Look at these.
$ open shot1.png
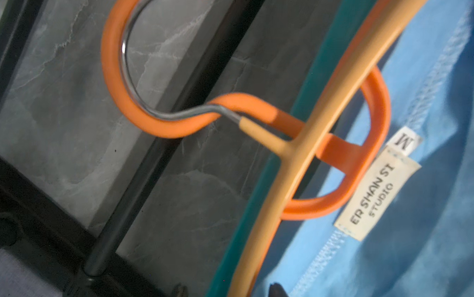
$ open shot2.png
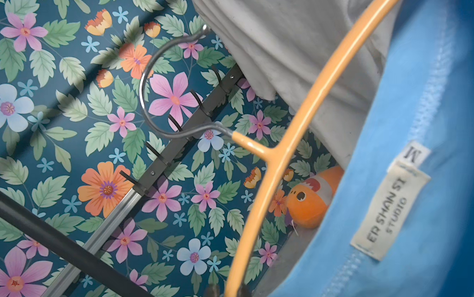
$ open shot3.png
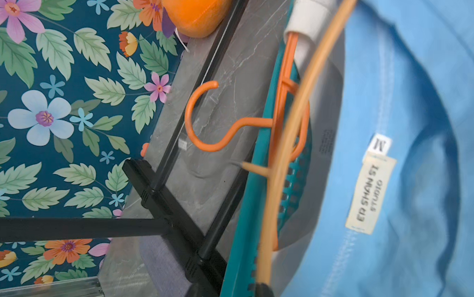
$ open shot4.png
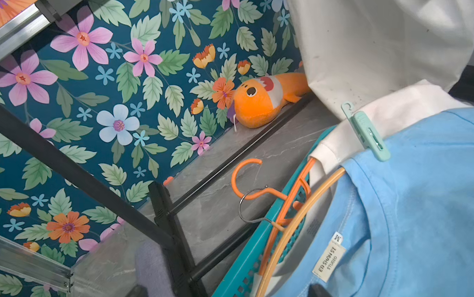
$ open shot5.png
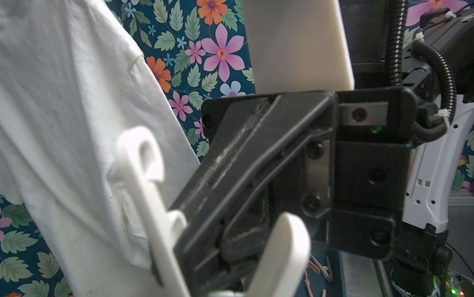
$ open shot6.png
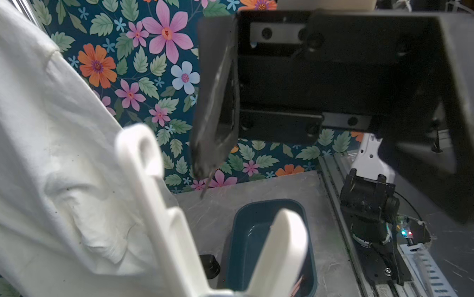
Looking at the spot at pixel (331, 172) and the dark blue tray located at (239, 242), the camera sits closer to the dark blue tray located at (239, 242).
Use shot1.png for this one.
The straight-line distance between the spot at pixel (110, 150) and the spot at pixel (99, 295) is 0.118 m.
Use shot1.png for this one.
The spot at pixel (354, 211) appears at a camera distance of 0.105 m.
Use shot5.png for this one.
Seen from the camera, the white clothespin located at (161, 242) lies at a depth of 0.058 m.
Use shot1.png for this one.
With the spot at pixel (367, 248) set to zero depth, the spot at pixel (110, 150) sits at 0.111 m.
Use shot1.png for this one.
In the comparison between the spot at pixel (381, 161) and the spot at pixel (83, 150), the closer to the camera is the spot at pixel (381, 161).
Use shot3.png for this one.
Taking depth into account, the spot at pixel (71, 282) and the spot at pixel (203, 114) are 0.477 m apart.
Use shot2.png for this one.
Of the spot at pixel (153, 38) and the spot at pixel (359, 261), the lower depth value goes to the spot at pixel (359, 261).
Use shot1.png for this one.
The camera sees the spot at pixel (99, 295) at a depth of 0.191 m.
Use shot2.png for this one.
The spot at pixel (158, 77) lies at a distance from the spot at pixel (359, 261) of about 0.559 m.
